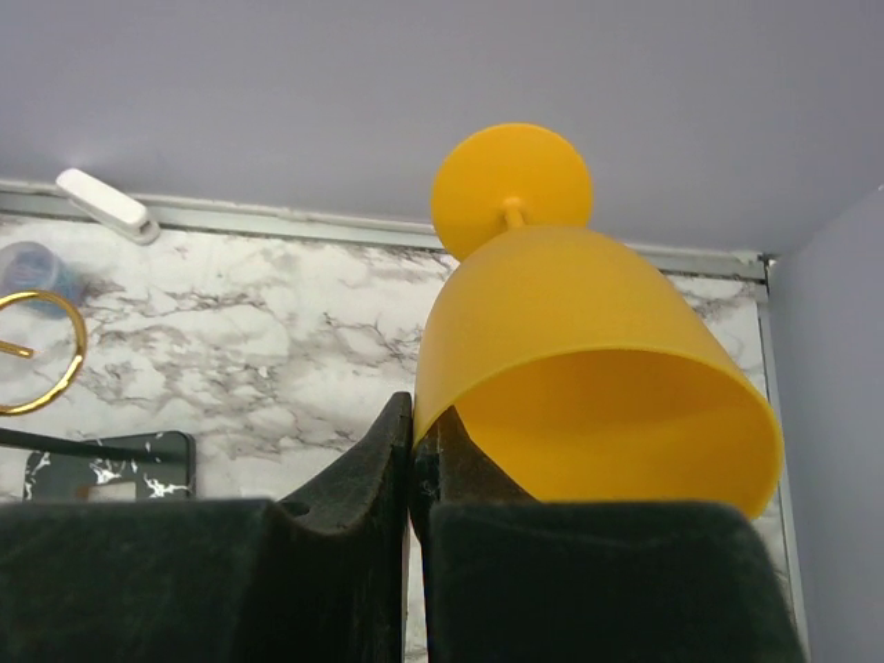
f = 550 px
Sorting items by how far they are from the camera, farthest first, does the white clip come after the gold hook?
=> No.
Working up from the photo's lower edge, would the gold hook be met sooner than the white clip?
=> Yes.
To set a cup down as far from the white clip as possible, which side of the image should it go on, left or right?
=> Right.
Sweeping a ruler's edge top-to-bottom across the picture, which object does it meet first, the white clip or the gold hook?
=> The white clip.
